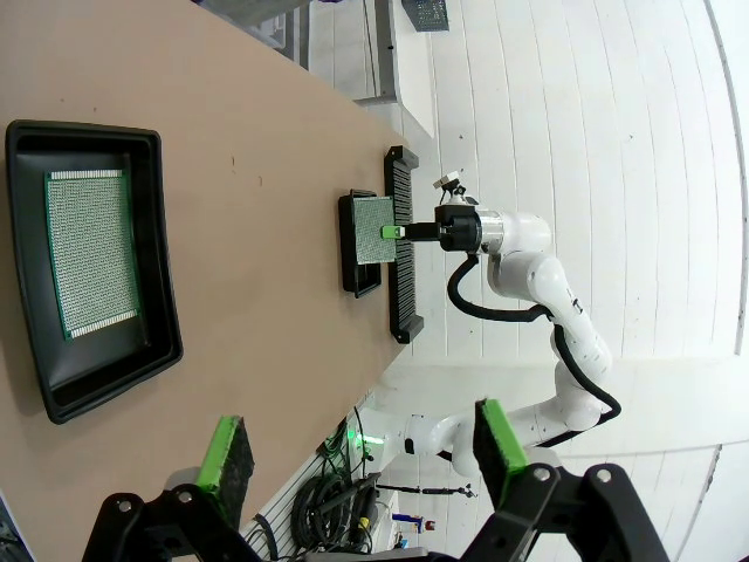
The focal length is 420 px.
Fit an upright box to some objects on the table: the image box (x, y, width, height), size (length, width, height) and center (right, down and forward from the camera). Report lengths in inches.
1. black plastic tray: [6, 121, 177, 303]; [7.4, 5.2, 1.2]; [-7.9, -0.6, 9.8] in

